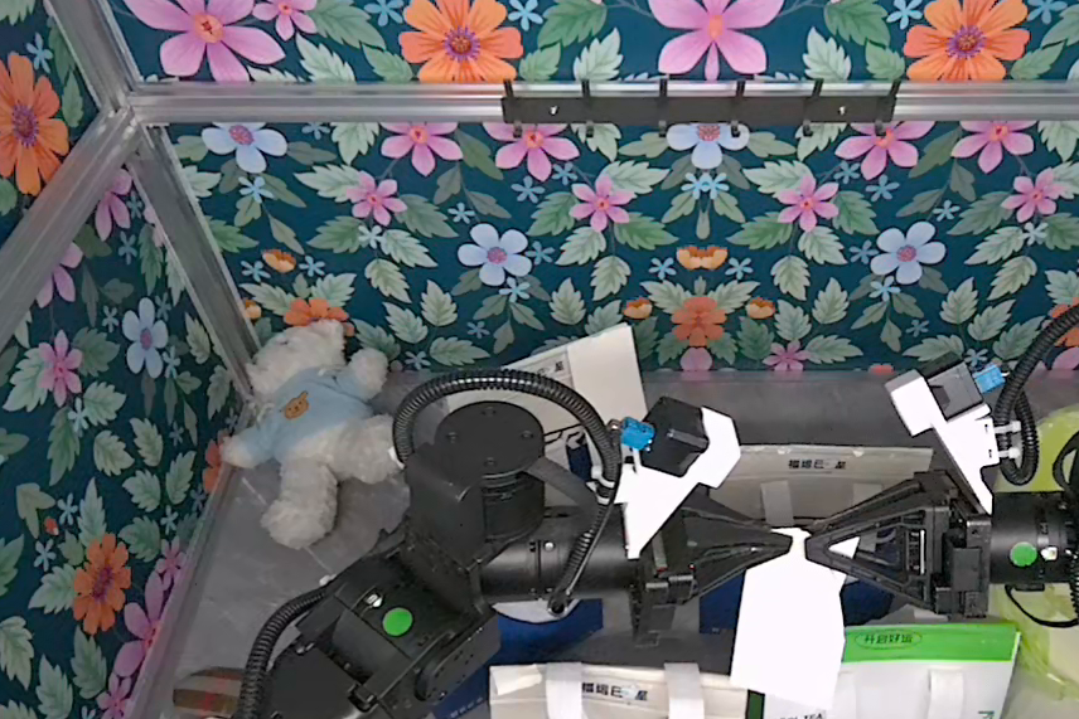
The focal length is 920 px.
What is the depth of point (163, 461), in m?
1.068
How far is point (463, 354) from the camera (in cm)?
123.5
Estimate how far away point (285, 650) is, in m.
0.474
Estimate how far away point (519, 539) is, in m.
0.503
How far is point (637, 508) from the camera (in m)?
0.544
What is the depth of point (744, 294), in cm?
117.1
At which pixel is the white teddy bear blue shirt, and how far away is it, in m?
(311, 416), 1.064 m
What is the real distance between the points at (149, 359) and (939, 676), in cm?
89.5
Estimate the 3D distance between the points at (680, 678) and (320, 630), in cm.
29.1
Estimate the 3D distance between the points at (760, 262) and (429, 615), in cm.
76.5
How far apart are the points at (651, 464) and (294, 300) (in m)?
0.843
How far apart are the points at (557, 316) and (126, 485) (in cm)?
53.3
